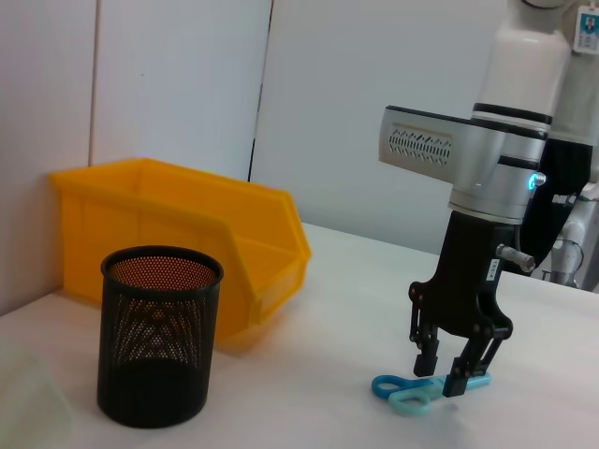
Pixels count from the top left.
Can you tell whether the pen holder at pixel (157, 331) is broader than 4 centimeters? yes
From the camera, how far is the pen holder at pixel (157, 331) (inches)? 14.6 inches
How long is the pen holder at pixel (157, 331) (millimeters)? 129 millimeters
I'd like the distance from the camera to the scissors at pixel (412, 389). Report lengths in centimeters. 47.1 centimeters
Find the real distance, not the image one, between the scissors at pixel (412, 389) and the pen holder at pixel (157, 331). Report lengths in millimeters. 221 millimeters
